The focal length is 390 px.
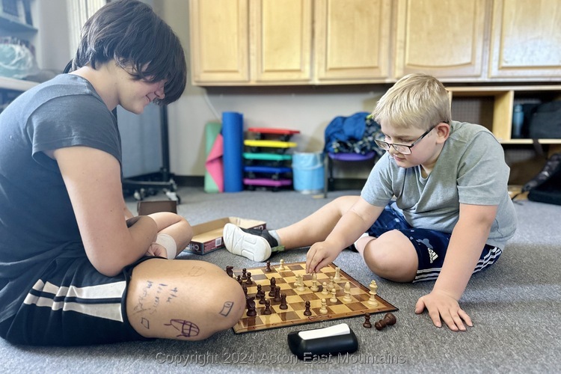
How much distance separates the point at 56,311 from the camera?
0.74 m

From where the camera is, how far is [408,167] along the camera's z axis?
3.37ft

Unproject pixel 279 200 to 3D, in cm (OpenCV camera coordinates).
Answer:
(-1, 9, 266)

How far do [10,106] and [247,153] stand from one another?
242 cm

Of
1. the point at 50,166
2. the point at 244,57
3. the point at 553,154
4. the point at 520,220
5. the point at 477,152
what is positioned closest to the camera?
the point at 50,166

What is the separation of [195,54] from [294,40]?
81 cm

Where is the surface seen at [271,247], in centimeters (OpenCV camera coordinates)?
(-3, 21, 137)

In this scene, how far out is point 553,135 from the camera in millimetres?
2590

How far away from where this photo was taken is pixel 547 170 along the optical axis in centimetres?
255

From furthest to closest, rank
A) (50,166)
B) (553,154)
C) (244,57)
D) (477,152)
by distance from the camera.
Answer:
1. (244,57)
2. (553,154)
3. (477,152)
4. (50,166)

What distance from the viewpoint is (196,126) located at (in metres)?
3.51

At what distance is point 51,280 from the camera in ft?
2.47

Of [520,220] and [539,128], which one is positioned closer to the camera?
[520,220]

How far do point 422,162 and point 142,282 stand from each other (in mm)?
727

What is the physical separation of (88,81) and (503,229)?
1.11 m

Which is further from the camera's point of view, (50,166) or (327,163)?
(327,163)

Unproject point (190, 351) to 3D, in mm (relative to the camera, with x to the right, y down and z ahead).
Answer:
(-177, 322, 770)

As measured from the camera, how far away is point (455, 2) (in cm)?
267

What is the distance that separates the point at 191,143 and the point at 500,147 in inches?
114

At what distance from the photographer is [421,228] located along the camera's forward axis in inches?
46.4

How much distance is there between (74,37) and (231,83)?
3.70 feet

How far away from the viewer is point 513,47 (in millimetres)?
2650
